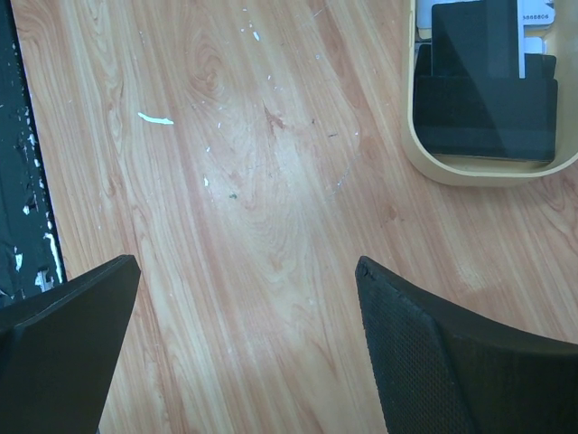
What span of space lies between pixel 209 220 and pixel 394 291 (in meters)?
0.210

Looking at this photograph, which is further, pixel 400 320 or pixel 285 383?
pixel 285 383

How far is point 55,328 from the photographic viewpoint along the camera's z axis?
0.286 feet

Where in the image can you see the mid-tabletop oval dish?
(501,171)

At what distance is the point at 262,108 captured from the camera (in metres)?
0.304

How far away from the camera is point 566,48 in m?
0.260

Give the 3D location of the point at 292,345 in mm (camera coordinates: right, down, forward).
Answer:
(2, 92, 279)

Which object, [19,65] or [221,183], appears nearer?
[221,183]

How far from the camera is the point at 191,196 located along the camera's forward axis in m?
0.302

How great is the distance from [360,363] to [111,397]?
0.626ft

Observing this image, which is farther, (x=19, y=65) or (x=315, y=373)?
(x=19, y=65)

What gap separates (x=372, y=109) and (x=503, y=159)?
0.305 feet

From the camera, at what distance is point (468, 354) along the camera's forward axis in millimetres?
72

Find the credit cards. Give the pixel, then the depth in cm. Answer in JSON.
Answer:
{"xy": [469, 36], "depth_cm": 27.2}

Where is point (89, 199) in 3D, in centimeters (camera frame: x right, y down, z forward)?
(-16.7, -1.5, 31.2)

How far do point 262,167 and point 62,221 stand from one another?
176mm

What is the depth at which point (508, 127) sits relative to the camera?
0.261m

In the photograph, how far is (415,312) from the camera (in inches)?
3.70

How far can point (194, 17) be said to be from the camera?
322 mm
